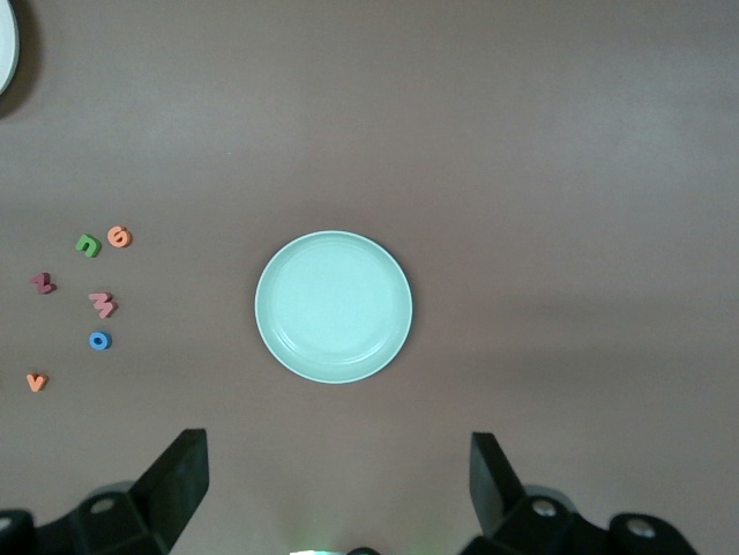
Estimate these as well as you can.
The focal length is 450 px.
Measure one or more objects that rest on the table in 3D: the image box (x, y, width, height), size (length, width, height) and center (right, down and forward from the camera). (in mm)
turquoise plate: [255, 231, 157, 153]; [196, 195, 20]; [-46, 40, 581] mm

